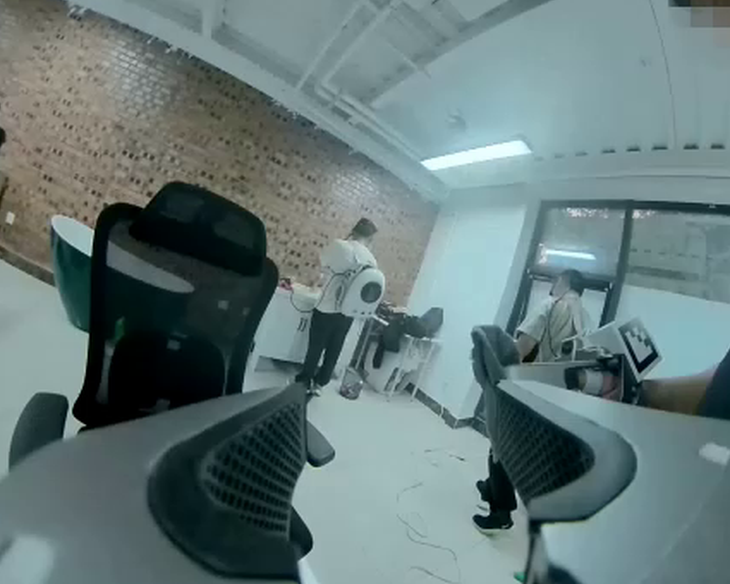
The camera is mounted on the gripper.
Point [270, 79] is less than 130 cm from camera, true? no
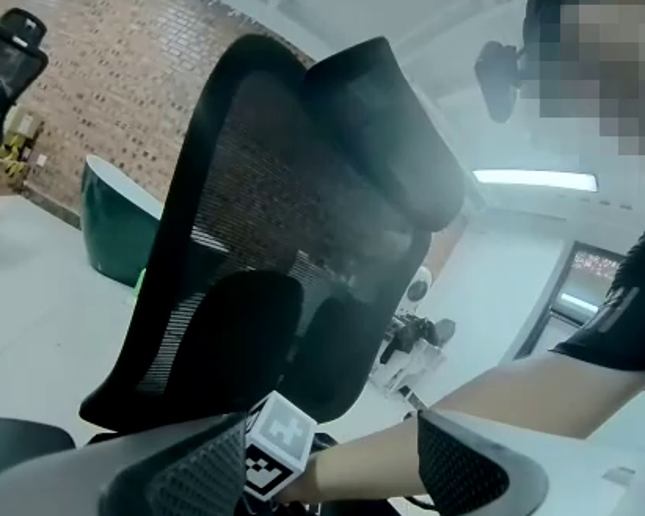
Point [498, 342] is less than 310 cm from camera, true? yes
